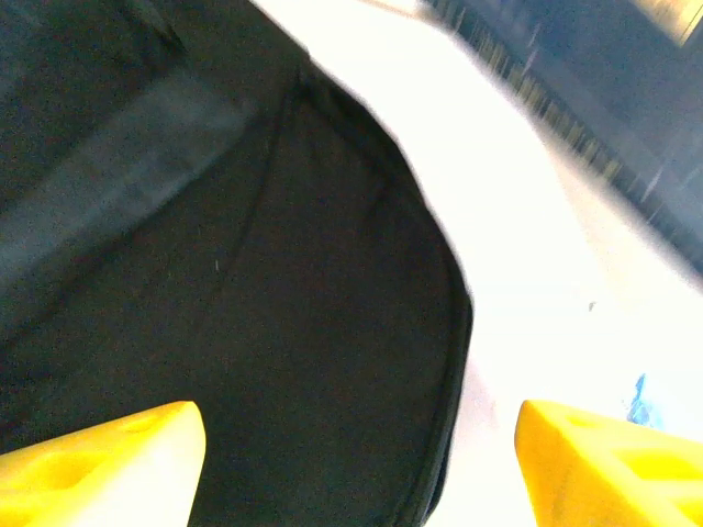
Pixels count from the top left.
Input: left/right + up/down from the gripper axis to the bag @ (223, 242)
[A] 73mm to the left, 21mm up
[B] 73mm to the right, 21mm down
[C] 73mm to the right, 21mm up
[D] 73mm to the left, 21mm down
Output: D
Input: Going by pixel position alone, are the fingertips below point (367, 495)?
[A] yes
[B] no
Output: B
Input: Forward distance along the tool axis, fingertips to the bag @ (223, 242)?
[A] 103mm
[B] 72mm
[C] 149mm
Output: C
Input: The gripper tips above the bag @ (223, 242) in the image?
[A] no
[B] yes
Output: A
